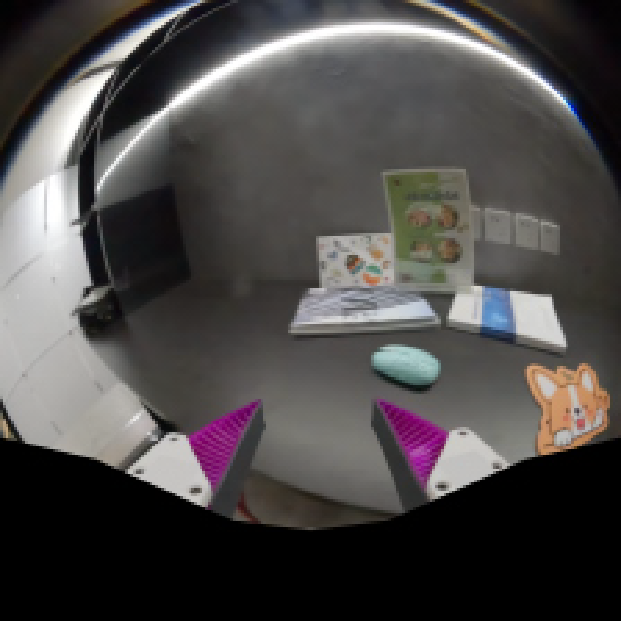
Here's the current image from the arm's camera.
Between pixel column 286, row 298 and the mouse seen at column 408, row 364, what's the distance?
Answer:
About 17.1 inches.
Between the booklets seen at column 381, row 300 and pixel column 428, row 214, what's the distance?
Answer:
About 9.5 inches.
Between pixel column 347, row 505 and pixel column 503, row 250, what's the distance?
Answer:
About 27.1 inches.
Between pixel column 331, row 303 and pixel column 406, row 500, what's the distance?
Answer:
About 20.5 inches.
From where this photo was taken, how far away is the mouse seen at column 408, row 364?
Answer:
About 12.5 inches.
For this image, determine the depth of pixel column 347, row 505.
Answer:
About 7.1 inches.
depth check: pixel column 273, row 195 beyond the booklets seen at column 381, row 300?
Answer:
Yep.
